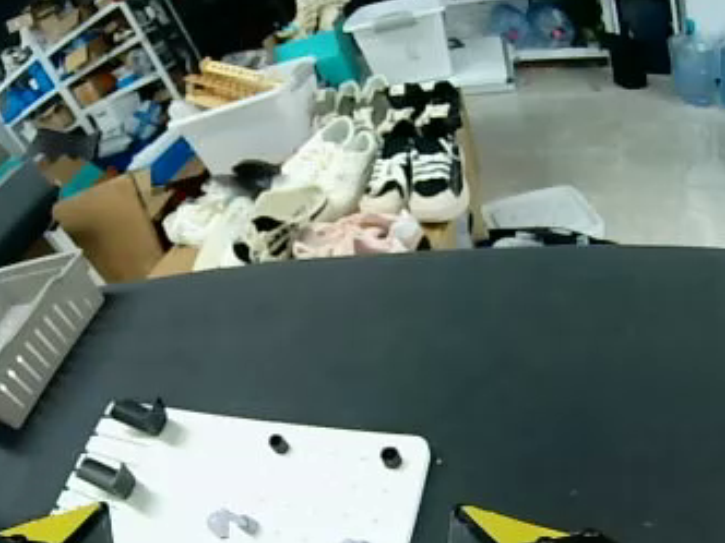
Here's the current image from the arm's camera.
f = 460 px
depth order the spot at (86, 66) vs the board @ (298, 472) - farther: The spot at (86, 66)
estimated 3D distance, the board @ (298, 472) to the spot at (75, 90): 424cm
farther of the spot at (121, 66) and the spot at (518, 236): The spot at (121, 66)
